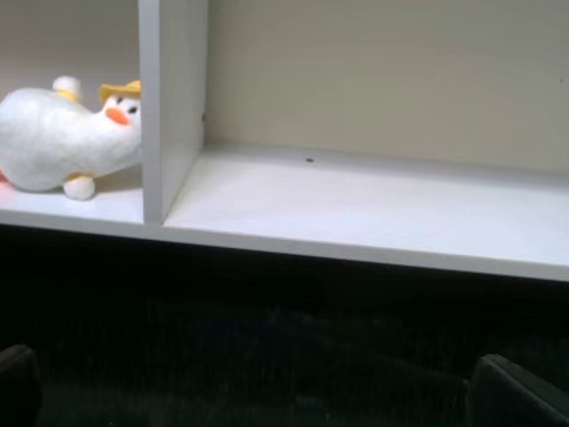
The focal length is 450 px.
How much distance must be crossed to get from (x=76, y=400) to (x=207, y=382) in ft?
0.277

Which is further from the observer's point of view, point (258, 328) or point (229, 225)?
point (258, 328)

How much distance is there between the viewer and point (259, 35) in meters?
0.420

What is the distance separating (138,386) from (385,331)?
195 millimetres

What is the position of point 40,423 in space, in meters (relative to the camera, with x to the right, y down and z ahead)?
(-0.147, 0.127, 0.260)

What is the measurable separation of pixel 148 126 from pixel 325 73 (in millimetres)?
220

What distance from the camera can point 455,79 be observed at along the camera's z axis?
0.439 meters

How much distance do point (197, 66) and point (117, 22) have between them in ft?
0.305

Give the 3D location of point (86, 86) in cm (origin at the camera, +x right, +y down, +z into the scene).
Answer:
(-19.1, -12.2, 42.2)

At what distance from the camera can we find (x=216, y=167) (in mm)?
409

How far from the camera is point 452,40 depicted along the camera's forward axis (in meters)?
0.424

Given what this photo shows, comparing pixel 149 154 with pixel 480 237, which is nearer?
pixel 149 154

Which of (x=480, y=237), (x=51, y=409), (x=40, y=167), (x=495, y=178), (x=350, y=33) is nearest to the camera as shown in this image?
(x=51, y=409)

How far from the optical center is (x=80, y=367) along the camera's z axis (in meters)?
0.302

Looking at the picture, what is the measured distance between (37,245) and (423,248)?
358 millimetres

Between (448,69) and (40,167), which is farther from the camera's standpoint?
(448,69)

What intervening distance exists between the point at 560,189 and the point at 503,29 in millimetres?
159

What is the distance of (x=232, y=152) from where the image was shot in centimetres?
44.9

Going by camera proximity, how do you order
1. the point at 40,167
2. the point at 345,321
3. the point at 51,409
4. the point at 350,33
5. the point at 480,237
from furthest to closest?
the point at 350,33
the point at 345,321
the point at 480,237
the point at 40,167
the point at 51,409

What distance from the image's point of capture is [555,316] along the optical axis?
40.9cm

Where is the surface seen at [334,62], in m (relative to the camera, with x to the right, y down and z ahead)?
(0.046, -0.143, 0.432)

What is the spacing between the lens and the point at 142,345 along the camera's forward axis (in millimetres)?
327

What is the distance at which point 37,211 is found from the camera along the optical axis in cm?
29.9
